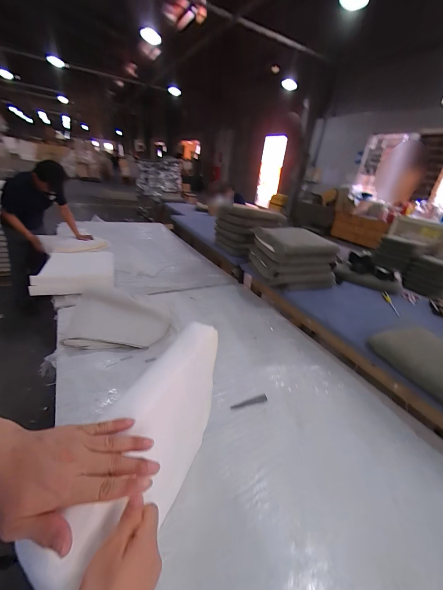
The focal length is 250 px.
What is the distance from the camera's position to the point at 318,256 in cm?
148.0

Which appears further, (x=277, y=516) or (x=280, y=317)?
(x=280, y=317)

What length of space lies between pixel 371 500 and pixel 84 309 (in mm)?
1477

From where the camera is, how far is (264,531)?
0.62 metres

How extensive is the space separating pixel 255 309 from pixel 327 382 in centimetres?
63.1

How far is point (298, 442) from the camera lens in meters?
0.83

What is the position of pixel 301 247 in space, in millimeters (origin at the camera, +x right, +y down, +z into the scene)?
(454, -268, 1420)

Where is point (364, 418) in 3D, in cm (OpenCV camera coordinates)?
(52.5, 45.4, 91.7)

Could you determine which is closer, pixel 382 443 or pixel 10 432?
pixel 10 432

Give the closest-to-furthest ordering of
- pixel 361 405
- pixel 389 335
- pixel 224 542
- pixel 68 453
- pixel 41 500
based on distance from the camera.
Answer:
pixel 41 500
pixel 68 453
pixel 224 542
pixel 361 405
pixel 389 335

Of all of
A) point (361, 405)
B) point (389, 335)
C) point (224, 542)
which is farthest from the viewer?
point (389, 335)

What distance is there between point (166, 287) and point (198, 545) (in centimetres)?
134.7

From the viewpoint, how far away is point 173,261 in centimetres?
222.9

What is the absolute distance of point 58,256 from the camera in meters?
1.89

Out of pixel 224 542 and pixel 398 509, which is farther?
pixel 398 509

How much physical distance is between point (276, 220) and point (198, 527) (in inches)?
67.98

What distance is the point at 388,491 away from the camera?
72.9 cm

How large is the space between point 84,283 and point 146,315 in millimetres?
496

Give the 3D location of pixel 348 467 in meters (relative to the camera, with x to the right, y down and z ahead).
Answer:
(0.393, 0.535, 0.778)

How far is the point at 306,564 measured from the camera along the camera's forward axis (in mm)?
572

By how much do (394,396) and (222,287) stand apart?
3.797ft

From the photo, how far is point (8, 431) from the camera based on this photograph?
0.30 meters

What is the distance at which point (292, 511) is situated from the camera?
659mm
